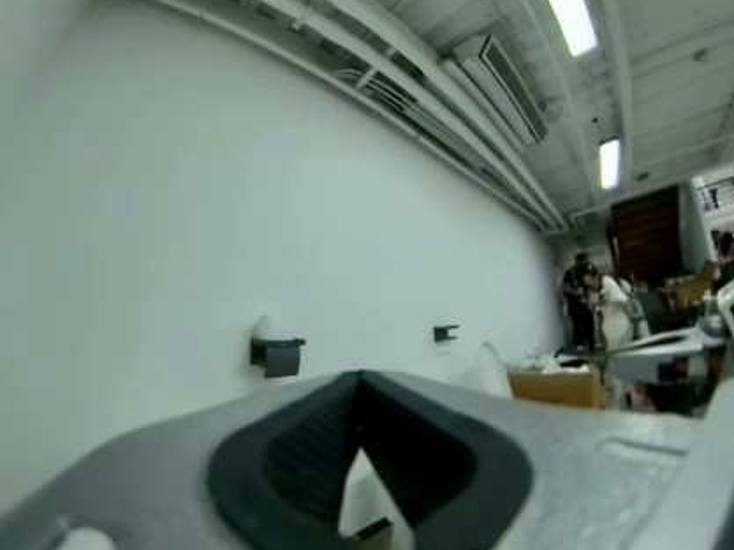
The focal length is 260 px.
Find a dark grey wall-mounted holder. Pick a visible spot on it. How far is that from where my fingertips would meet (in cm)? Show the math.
Where the fingertips would meet: at (363, 363), depth ≈ 11.0 cm
Dark grey wall-mounted holder: at (277, 356), depth ≈ 100.8 cm
Forward = object depth − fingertip depth = 100.8 − 11.0 = 89.8 cm
Right of the fingertips ≈ -28.5 cm
Down from the fingertips ≈ 41.7 cm
Total distance = √(forward² + right² + down²) = √(89.8² + (-28.5)² + 41.7²) = 103.0 cm
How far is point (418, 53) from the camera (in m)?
1.423
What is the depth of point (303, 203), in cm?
138.2
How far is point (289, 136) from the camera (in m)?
1.430
